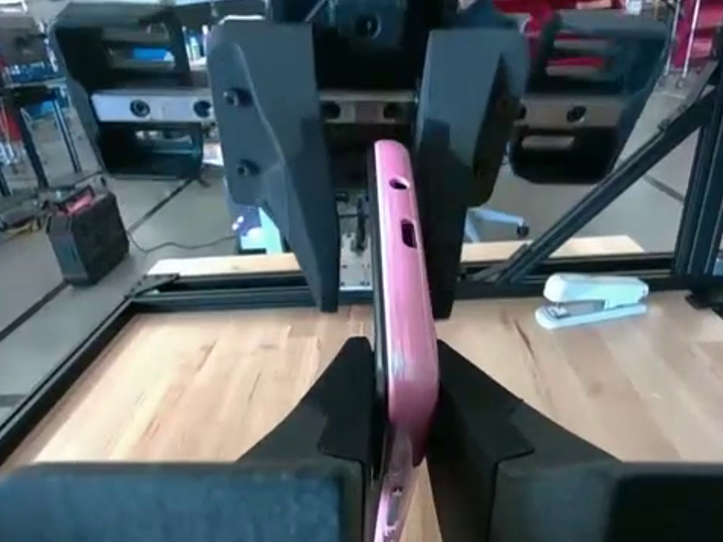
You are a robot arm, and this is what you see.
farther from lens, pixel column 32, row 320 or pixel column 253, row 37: pixel column 32, row 320
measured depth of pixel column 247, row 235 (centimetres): 264.4
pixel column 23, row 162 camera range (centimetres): 400.4
